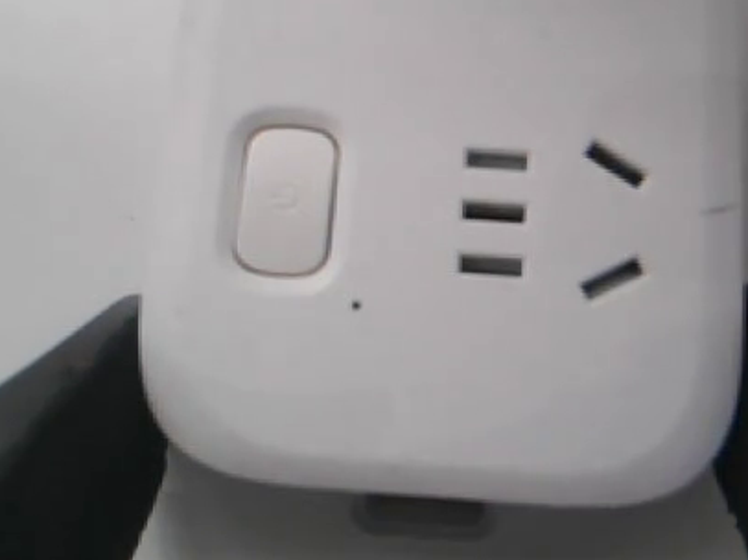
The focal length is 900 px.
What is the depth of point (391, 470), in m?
0.097
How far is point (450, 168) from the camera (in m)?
0.102
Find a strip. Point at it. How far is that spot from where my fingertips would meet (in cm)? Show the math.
Where the fingertips would meet: at (442, 392), depth ≈ 12.0 cm
Strip: at (452, 378), depth ≈ 9.8 cm
Ahead = object depth - fingertip depth = 9.8 - 12.0 = -2.2 cm
Right of the fingertips ≈ 0.1 cm
Down from the fingertips ≈ -0.7 cm
Distance = √(ahead² + right² + down²) = √((-2.2)² + 0.1² + (-0.7)²) = 2.3 cm
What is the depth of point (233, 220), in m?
0.101
